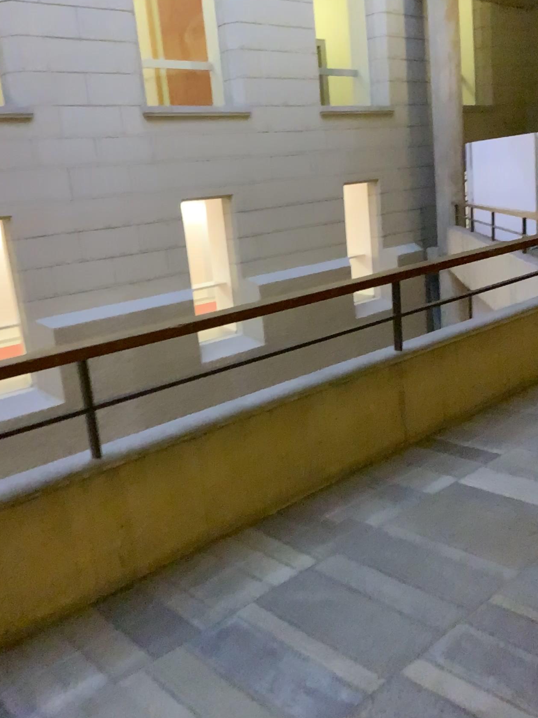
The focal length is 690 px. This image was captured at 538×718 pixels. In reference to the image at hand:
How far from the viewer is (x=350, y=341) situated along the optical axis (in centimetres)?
375

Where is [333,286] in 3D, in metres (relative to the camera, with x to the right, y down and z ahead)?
(0.32, -0.35, 3.37)

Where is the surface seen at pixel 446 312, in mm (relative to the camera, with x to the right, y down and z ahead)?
(1168, -305, 4532)

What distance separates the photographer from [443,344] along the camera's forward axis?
13.0 feet

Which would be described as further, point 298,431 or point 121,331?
point 298,431

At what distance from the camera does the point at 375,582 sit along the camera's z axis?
8.10ft

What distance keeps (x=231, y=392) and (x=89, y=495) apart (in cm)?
90

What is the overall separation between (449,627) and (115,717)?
3.42 ft

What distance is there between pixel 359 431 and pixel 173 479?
3.77 ft

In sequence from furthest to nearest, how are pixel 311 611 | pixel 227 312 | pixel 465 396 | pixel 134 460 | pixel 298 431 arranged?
pixel 465 396, pixel 298 431, pixel 227 312, pixel 134 460, pixel 311 611

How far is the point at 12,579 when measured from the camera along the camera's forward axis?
2335mm

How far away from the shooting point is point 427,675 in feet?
6.48

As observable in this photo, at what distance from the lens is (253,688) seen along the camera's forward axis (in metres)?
1.99

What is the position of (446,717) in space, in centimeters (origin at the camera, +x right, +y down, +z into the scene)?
(46, 94, 182)

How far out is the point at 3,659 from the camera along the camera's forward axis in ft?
7.32

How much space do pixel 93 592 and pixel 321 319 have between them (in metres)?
1.69

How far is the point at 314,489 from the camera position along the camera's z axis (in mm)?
3298

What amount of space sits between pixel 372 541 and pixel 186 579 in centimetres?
75

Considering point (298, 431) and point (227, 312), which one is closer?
point (227, 312)

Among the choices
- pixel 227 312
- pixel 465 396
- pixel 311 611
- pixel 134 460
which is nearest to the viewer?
pixel 311 611

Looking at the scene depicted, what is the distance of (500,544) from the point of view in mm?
2623

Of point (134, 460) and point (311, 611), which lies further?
point (134, 460)

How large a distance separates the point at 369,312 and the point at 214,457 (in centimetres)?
131
